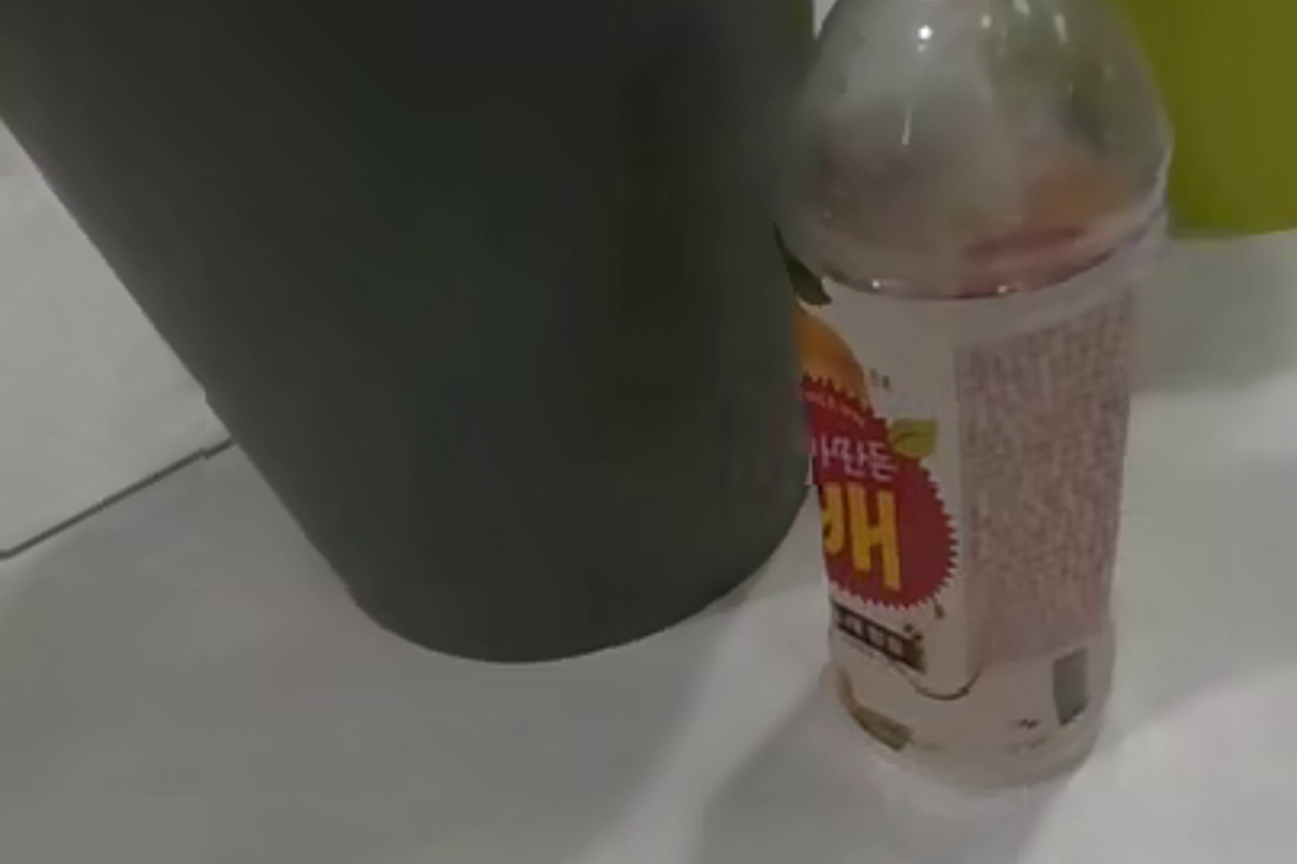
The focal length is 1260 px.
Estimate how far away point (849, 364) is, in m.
0.221
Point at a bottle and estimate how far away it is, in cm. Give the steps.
Pixel: (977, 184)
Edge pixels: (783, 215), (1144, 258)
Size in pixels = √((1144 - 783)² + (258 - 215)²) = 364 px
Real size ≈ 5.9 cm
Distance = focal length × real size / size in pixels = 1260 × 5.9 / 364 = 20.4 cm
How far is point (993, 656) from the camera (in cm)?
26.3
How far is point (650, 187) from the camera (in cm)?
24.7
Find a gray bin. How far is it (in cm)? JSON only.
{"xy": [451, 97], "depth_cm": 21.6}
